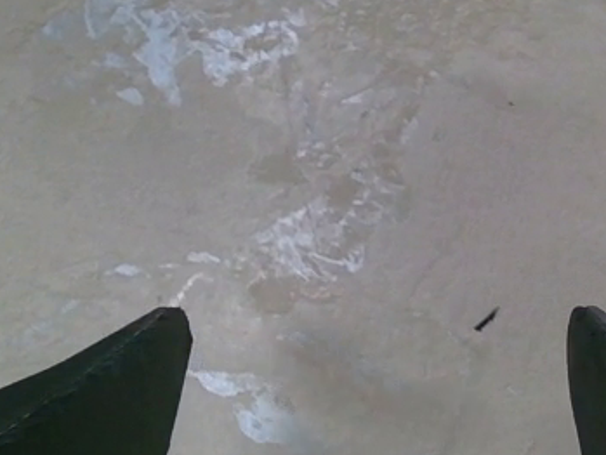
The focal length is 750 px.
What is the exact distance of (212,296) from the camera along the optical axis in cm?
22.5

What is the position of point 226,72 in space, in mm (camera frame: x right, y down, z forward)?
(-23, -48, 234)

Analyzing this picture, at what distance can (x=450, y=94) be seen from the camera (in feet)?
0.73

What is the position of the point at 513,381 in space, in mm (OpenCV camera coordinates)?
(60, 44, 210)

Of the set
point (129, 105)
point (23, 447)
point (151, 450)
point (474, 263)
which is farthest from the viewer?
point (129, 105)

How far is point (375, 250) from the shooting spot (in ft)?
0.72

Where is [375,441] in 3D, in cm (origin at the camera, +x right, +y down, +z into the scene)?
(2.1, 6.1, 21.3)

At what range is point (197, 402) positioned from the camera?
222 millimetres

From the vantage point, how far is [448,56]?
0.738ft

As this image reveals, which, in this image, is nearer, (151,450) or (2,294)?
(151,450)

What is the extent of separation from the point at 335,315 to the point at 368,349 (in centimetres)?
1.4

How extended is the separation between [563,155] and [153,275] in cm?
12.7

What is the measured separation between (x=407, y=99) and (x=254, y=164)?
50 mm

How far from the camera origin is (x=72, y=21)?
0.24m

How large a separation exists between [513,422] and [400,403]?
0.107 feet

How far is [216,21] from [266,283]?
0.272ft

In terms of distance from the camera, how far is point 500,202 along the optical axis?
0.22 meters

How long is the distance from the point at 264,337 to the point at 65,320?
0.06 m

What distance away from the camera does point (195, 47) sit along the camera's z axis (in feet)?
0.78

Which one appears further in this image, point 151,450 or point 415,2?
point 415,2

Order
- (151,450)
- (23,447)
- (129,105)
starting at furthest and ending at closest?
(129,105), (151,450), (23,447)

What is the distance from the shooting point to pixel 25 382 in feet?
0.36

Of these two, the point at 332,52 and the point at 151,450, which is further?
the point at 332,52
